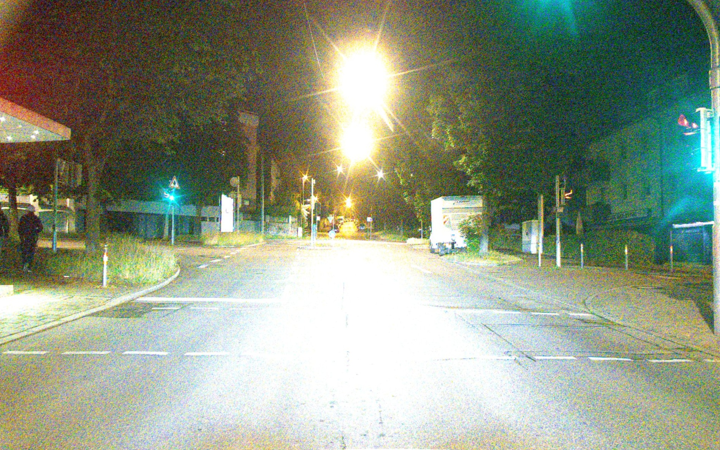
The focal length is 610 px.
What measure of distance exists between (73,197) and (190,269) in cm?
3059

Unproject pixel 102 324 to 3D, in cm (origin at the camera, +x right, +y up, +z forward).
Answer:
(-404, -148, 965)

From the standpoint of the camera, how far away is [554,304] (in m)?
12.7

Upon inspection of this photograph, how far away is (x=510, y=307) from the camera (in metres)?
12.1

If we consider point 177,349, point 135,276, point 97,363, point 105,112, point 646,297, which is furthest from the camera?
point 105,112

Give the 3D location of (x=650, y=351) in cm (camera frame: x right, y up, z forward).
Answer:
(374, -155, 787)

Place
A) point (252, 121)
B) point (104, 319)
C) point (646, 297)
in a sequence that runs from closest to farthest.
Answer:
point (104, 319) → point (646, 297) → point (252, 121)

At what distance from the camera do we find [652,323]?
1008cm

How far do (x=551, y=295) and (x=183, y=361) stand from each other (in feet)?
32.0

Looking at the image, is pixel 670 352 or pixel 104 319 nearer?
pixel 670 352

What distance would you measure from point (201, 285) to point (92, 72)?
18.6 ft

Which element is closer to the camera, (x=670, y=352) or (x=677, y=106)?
(x=670, y=352)

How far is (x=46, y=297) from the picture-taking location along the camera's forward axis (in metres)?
12.0

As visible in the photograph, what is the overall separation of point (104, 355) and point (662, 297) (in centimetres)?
1104

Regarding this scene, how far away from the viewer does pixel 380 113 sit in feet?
149

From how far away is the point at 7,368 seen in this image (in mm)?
6564

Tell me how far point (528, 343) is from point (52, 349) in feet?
19.9

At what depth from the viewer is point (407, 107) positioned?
4246 cm

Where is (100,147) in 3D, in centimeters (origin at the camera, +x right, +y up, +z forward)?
(-791, 226, 1876)

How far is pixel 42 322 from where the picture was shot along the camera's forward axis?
937 centimetres

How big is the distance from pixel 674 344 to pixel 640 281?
946 cm

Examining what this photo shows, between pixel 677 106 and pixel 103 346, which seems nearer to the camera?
pixel 103 346

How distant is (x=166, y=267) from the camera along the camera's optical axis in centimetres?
1612
